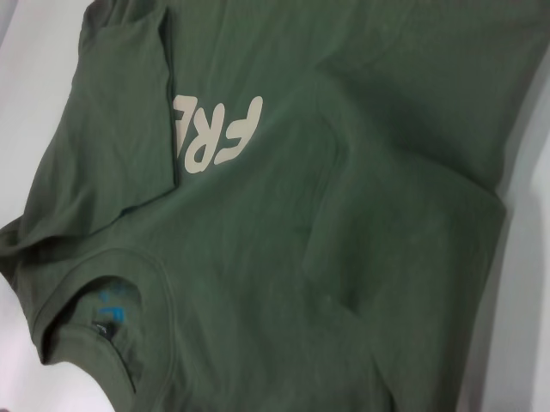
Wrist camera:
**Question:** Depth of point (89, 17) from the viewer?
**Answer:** Around 54.0 centimetres.

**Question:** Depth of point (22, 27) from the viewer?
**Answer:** Around 77.7 centimetres.

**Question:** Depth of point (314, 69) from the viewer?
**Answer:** Around 31.0 centimetres.

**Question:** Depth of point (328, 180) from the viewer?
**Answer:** Around 27.4 centimetres.

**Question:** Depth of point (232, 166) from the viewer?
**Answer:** Around 33.4 centimetres.

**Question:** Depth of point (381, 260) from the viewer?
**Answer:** Around 23.1 centimetres.

